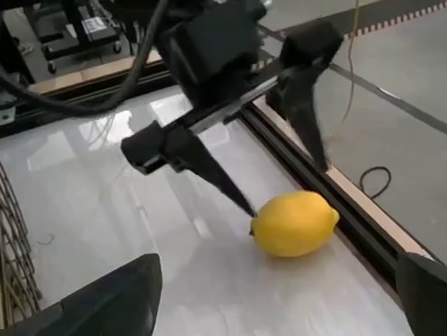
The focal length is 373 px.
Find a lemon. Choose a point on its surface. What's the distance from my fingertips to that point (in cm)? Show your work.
Where the fingertips would meet: pixel (281, 271), depth ≈ 10.9 cm
Lemon: pixel (294, 223), depth ≈ 28.8 cm
Forward = object depth - fingertip depth = 28.8 - 10.9 = 17.9 cm
Right of the fingertips ≈ 2.8 cm
Down from the fingertips ≈ -0.7 cm
Straight-line distance = √(forward² + right² + down²) = √(17.9² + 2.8² + (-0.7)²) = 18.1 cm
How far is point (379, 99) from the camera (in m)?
2.106
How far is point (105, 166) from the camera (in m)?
0.448
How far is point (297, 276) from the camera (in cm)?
30.1
